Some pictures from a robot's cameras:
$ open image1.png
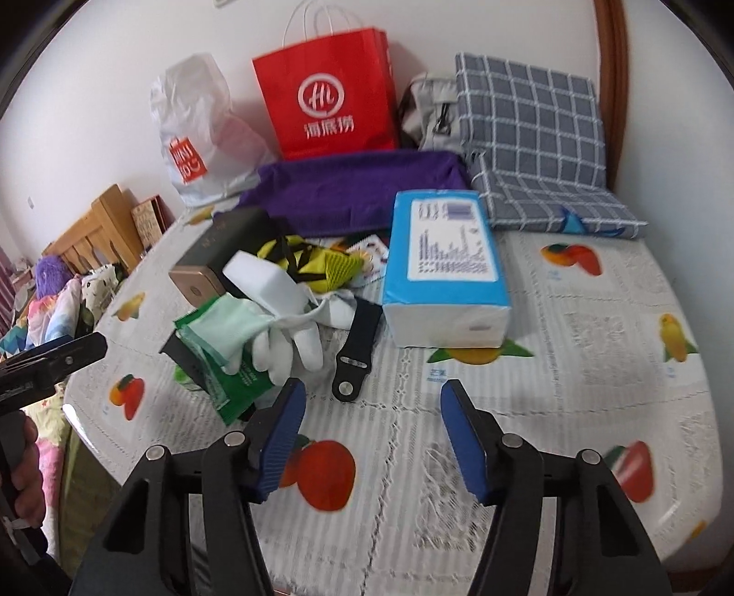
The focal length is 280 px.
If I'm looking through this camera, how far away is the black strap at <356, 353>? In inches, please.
8.8 in.
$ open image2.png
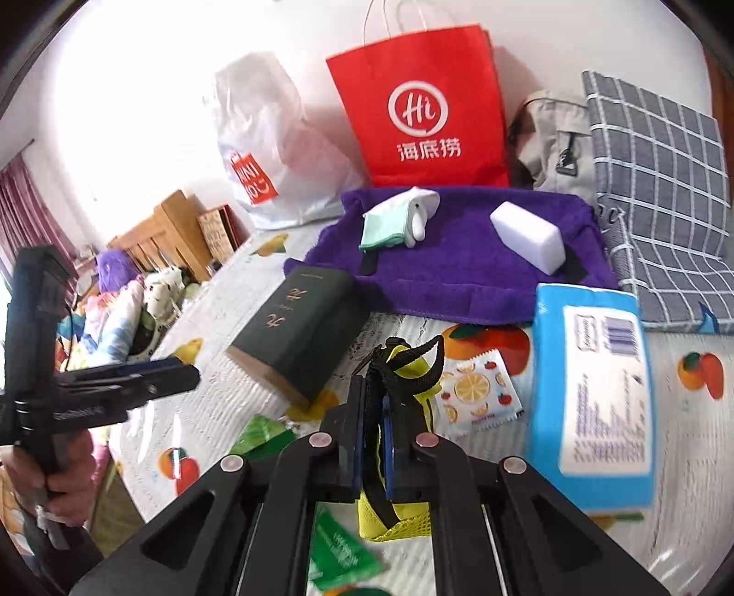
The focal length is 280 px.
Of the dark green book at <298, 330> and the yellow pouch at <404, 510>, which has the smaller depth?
The yellow pouch.
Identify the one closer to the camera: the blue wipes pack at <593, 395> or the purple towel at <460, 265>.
The blue wipes pack.
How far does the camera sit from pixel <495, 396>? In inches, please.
7.7 in.
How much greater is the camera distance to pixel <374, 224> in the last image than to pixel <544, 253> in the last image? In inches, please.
5.6 in.
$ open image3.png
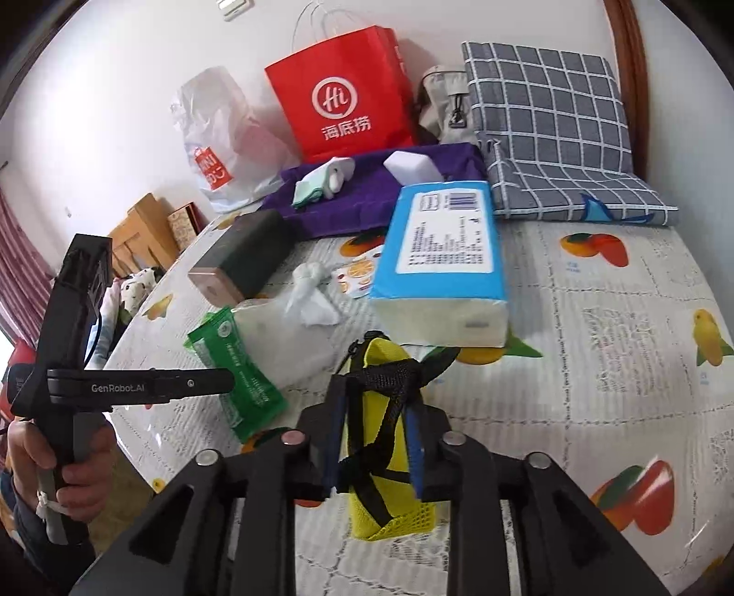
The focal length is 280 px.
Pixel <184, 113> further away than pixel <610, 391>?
Yes.
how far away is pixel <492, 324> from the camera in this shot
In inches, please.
6.8 in.
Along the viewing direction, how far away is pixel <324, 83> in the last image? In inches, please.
15.7 in.
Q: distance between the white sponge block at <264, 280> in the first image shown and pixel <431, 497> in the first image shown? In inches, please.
8.0 in.
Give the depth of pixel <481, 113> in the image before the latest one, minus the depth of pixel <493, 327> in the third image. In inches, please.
4.9 in.
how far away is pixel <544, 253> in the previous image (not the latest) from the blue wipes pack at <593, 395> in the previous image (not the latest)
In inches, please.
6.0 in.
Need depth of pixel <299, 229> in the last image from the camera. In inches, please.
14.3 in.
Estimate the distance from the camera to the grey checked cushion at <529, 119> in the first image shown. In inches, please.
12.8 in.
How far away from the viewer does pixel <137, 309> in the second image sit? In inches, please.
32.8 in.
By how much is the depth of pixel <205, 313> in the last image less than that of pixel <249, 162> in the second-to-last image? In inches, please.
2.1 in.
